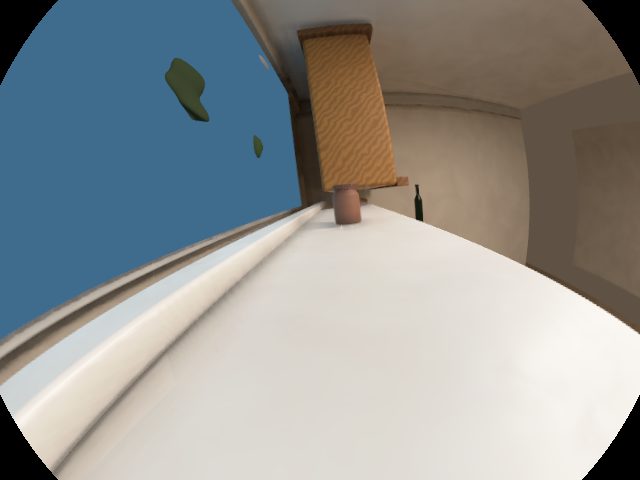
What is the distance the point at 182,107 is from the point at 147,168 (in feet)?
0.642

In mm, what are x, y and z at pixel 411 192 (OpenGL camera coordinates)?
(1021, 530, -2204)

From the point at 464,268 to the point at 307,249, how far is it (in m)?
0.221

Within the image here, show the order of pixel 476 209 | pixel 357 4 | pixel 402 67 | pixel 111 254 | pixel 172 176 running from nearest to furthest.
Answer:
pixel 111 254 → pixel 172 176 → pixel 357 4 → pixel 402 67 → pixel 476 209

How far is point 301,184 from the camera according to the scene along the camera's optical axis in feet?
6.906

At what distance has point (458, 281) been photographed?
0.148 metres

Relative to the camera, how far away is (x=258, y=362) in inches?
3.77

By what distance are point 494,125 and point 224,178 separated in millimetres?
3186

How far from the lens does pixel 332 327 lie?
0.402 feet

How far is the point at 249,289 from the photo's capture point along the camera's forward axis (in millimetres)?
196

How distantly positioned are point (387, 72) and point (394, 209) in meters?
1.450

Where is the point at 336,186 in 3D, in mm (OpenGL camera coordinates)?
(40, 130, -509)

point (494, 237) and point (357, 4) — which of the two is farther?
point (494, 237)

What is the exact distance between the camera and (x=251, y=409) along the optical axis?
6.5 cm

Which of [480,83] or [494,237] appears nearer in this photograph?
[480,83]

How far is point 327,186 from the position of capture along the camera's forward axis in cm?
108.5

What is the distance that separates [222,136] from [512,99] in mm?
3234

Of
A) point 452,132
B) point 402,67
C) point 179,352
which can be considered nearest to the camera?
point 179,352

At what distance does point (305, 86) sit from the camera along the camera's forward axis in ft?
5.602

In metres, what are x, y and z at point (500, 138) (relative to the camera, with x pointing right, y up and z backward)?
(2.398, 1.348, -1.899)

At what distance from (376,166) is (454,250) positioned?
36.05 inches

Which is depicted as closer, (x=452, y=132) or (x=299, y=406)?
(x=299, y=406)

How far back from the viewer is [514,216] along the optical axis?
209.4 centimetres
